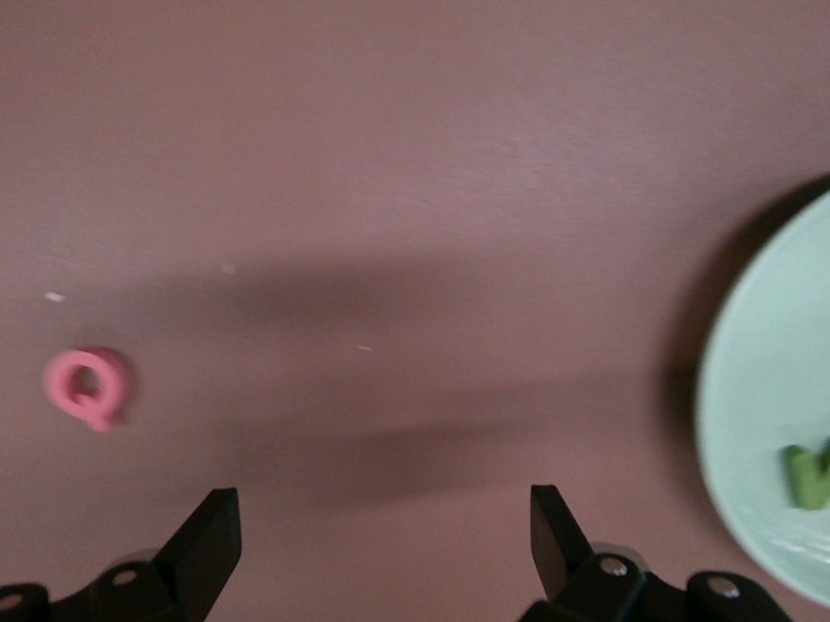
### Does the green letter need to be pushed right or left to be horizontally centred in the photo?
Left.

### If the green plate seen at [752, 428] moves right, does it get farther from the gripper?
Yep.

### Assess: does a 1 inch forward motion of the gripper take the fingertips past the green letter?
Nope.

